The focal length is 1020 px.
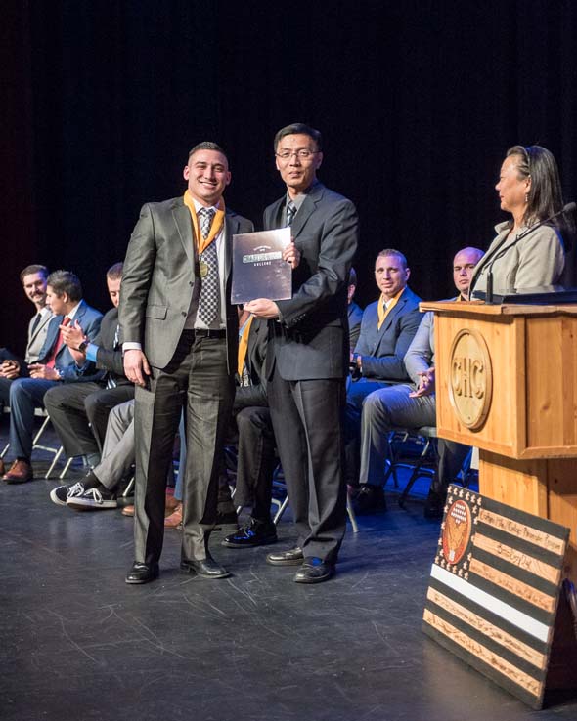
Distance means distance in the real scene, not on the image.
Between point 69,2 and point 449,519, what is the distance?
6.80 metres

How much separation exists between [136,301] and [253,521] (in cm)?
126

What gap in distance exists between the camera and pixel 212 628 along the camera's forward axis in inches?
130

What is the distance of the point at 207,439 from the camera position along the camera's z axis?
3.93m

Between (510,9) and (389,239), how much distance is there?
6.04 feet

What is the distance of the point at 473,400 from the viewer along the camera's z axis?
9.28ft

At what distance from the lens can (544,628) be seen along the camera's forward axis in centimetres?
256

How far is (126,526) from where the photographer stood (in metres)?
4.96

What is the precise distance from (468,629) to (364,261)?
192 inches

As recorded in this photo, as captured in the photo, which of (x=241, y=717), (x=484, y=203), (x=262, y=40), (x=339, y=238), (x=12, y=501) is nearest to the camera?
(x=241, y=717)

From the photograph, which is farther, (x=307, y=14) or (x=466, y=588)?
(x=307, y=14)

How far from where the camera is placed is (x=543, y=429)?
8.61 feet

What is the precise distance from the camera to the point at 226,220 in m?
4.00

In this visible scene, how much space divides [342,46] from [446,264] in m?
1.84

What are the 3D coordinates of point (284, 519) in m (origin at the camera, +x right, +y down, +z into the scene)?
(-0.02, 0.80, 5.11)

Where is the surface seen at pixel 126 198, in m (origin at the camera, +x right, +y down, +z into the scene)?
(-1.37, -1.37, 8.64)

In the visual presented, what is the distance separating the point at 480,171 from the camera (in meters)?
6.59

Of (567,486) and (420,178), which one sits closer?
(567,486)

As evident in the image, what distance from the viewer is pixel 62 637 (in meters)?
3.23

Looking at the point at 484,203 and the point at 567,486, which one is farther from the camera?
the point at 484,203

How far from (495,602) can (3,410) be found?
5404 mm

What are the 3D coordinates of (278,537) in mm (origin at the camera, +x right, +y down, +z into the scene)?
(-47, 814, 4672)

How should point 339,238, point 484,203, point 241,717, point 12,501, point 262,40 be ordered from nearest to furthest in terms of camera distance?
point 241,717
point 339,238
point 12,501
point 484,203
point 262,40
